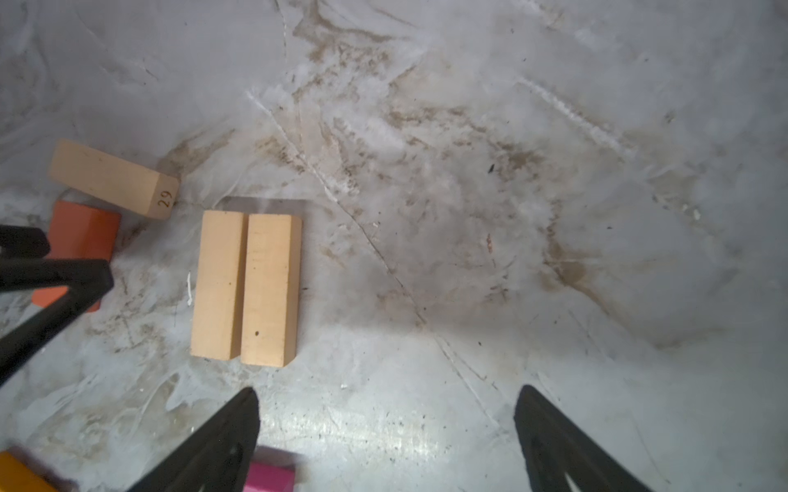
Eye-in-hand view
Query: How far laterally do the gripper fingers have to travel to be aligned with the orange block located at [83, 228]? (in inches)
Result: left: 7.0
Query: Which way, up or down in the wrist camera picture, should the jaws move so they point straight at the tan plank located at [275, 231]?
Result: up
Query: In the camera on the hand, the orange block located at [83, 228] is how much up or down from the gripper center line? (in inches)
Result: up: 0.9
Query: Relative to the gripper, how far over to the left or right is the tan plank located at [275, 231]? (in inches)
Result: left: 2.3
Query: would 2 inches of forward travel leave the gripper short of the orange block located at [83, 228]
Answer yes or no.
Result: yes
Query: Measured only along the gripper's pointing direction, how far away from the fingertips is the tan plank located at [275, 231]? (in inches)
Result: 2.9
